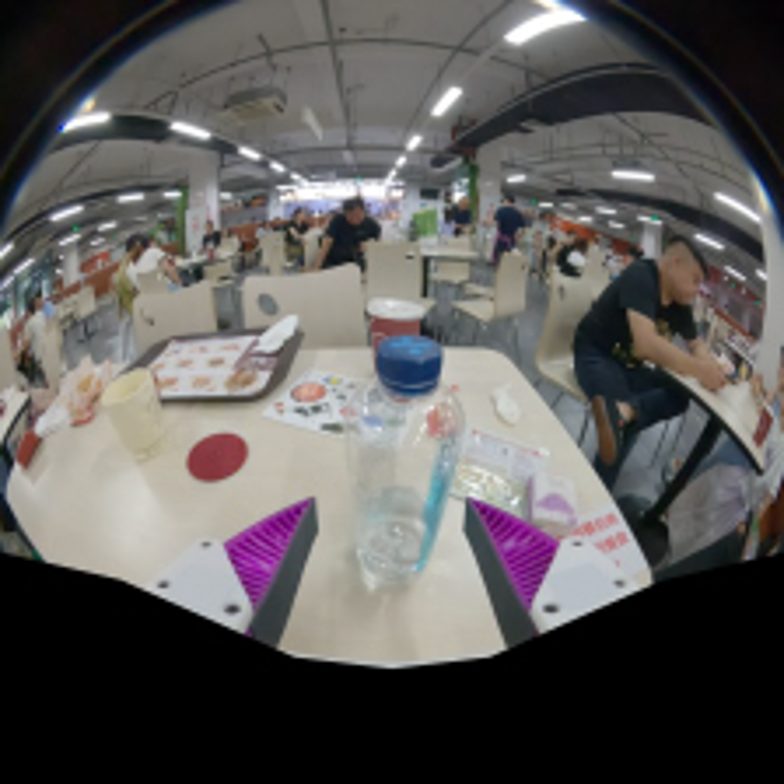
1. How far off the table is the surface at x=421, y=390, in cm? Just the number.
19.5
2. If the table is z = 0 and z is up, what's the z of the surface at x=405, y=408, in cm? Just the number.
18.6
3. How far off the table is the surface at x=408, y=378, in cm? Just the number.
20.1
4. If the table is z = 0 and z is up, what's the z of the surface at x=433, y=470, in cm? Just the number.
15.9
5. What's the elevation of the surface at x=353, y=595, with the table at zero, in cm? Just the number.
0.0
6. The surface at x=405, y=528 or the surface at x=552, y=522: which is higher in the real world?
surface at x=405, y=528
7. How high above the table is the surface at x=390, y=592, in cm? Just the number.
0.0
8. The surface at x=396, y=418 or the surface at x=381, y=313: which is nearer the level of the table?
surface at x=381, y=313
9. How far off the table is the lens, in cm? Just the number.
26.7
